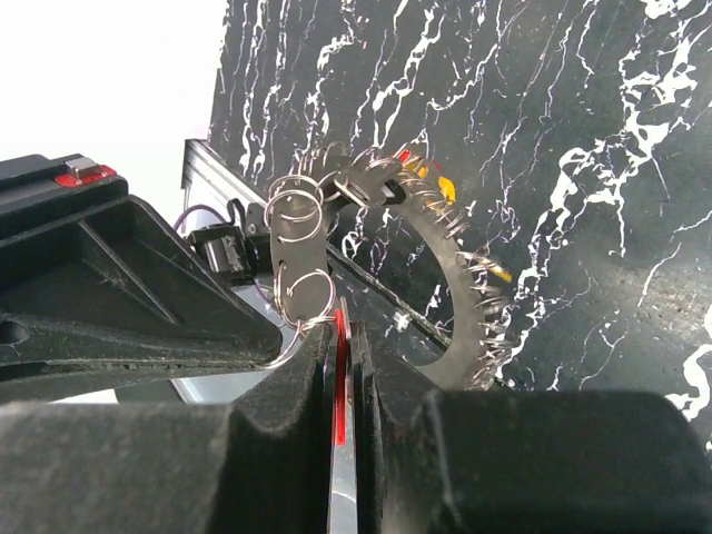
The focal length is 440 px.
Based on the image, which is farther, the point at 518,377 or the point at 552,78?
the point at 518,377

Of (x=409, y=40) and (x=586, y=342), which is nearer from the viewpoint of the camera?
(x=586, y=342)

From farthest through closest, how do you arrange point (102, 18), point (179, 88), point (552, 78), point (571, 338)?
point (179, 88), point (102, 18), point (571, 338), point (552, 78)

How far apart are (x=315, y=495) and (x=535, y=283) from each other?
0.35 m

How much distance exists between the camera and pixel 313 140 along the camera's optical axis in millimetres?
554

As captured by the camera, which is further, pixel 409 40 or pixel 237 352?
pixel 409 40

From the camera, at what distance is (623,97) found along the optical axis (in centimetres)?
31.2

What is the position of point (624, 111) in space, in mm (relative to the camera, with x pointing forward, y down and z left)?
(313, -115, -194)

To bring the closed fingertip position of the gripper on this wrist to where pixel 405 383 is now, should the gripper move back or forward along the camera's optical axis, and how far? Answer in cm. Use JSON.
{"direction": "back", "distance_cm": 6.0}

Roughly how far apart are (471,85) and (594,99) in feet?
0.36

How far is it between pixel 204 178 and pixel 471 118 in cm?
53.7

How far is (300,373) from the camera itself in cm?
9.5

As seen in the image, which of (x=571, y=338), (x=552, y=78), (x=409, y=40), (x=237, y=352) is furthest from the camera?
(x=409, y=40)

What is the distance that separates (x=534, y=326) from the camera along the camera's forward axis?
0.39 m

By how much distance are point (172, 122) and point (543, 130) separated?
0.63m

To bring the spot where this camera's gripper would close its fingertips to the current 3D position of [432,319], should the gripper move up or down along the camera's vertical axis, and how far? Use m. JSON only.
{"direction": "down", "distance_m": 0.035}

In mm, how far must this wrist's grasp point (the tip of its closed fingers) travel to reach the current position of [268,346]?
25

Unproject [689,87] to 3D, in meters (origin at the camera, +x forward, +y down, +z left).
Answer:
(0.286, -0.121, -0.219)

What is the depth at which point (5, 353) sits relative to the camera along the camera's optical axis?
12.0cm

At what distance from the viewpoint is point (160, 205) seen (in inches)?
32.49

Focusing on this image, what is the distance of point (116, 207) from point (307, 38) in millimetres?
459

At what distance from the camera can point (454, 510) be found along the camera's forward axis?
0.04m

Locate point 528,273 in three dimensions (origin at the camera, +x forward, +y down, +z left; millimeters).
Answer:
(383, 2, -151)

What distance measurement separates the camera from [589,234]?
0.34m

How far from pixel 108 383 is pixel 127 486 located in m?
0.13

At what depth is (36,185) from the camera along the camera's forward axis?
0.14 metres

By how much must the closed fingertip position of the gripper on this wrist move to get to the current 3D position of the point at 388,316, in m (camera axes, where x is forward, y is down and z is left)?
(0.365, 0.036, -0.046)
